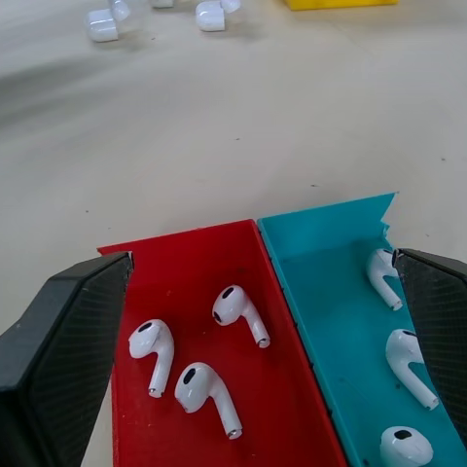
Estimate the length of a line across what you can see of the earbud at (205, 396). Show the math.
Real size ≈ 3.3 cm
Endpoints: (181, 372), (241, 432)
Size in the image = √((241 − 181)² + (432 − 372)²) = 85 px
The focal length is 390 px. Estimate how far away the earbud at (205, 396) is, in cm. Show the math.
Depth = focal length × real size / size in the image = 390 × 3.3 / 85 = 15.1 cm
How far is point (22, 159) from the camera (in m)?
0.282
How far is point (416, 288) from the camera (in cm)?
9.3
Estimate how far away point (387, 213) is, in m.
0.241
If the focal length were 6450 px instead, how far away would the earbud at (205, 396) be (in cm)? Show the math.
Depth = focal length × real size / size in the image = 6450 × 3.3 / 85 = 250.4 cm
